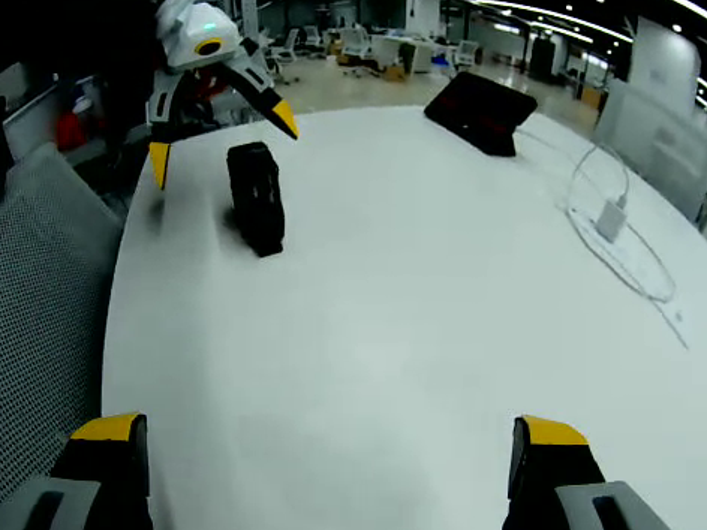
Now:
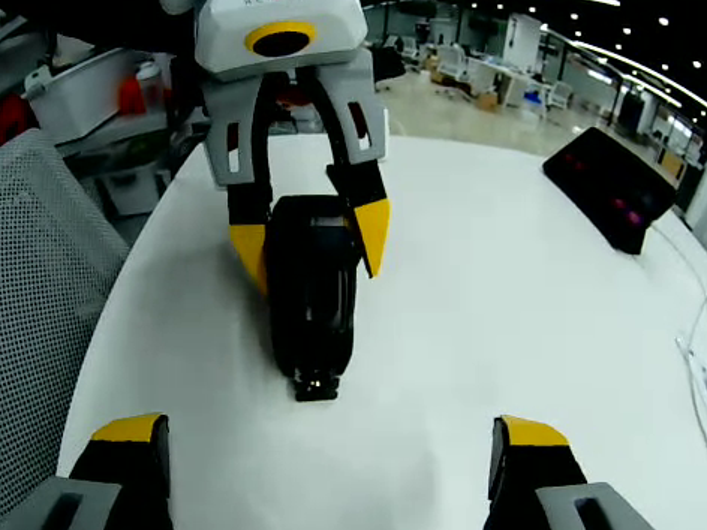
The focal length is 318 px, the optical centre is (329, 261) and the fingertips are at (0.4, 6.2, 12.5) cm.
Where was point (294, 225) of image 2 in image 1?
[239, 156]
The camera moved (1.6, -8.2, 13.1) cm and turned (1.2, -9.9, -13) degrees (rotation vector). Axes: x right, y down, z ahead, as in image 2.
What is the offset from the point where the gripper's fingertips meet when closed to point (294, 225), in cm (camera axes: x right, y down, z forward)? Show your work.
In image 1: (239, 156)
Lens distortion: too large to triangulate
Depth ≈ 14.9 cm
Right of the camera = (x − centre x) × depth / focal length = (294 − 329) × 14.9 / 318 = -1.6 cm
Down from the camera = (y − centre y) × depth / focal length = (225 − 261) × 14.9 / 318 = -1.7 cm
Offset = (right, down, depth) − fingertips = (-1.6, -1.7, 14.9) − (0.4, 6.2, 12.5) = (-2.0, -7.9, 2.4) cm
Is that point where the fingertips would close? no
